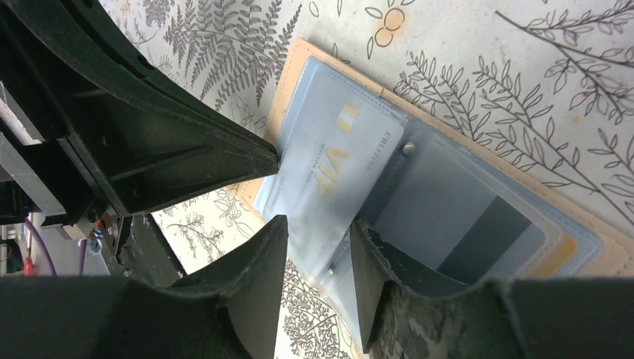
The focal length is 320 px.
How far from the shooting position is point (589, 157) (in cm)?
9.9

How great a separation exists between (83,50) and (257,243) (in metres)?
0.104

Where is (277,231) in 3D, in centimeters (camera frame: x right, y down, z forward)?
(-1.6, 1.8, 11.9)

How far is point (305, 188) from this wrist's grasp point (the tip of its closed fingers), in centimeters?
2.5

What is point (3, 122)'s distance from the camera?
0.119 metres

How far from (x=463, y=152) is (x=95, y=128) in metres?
0.154

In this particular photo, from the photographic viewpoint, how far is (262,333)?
8.7cm

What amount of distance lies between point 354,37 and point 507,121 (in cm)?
7.8

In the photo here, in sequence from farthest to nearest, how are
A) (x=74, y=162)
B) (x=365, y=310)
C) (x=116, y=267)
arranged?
(x=116, y=267)
(x=74, y=162)
(x=365, y=310)

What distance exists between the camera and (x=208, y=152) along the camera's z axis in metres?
0.164

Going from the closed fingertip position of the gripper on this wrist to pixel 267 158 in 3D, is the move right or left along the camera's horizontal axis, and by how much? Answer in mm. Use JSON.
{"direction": "left", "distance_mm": 27}

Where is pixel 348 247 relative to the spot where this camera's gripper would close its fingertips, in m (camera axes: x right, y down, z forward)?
(0.014, 0.013, 0.005)

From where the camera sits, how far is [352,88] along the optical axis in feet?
0.475

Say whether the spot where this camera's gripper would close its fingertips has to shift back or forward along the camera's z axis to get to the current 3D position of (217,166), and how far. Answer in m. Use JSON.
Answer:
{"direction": "forward", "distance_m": 0.020}

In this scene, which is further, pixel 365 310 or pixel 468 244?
pixel 468 244

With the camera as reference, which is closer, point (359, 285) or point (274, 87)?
point (359, 285)

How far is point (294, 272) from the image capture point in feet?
0.610

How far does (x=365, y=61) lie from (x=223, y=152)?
82 mm

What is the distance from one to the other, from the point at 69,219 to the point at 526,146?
0.188m

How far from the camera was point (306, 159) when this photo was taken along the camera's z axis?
0.166 meters

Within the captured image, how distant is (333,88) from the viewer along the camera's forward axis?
152 mm

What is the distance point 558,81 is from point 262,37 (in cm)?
15.1

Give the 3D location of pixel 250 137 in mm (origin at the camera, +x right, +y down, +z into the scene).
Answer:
(-36, -24, 170)

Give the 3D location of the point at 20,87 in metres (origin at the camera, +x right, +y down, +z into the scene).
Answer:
(-0.108, -0.034, 0.116)

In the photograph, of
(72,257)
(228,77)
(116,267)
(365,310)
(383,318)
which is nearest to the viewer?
(383,318)

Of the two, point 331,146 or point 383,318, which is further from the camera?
point 331,146

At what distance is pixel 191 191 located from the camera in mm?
171
